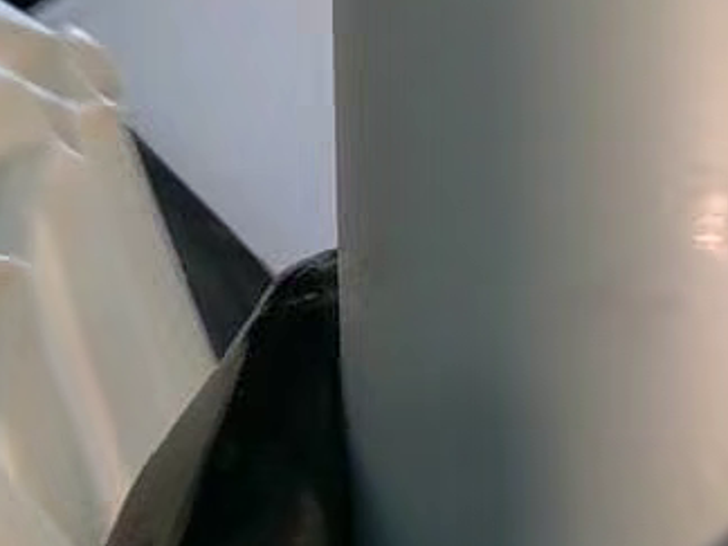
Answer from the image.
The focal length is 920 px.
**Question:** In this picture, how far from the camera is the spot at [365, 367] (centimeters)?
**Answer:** Around 6.5cm.

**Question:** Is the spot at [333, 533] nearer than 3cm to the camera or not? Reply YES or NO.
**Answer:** NO

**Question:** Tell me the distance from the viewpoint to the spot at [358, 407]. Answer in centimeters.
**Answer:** The camera is 6.6cm from the spot at [358, 407].

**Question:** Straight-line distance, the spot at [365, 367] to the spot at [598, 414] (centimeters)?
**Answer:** Roughly 1.7cm.

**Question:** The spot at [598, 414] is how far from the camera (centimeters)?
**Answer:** Approximately 5.8cm.

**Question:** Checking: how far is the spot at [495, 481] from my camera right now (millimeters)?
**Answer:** I'd say 60mm.

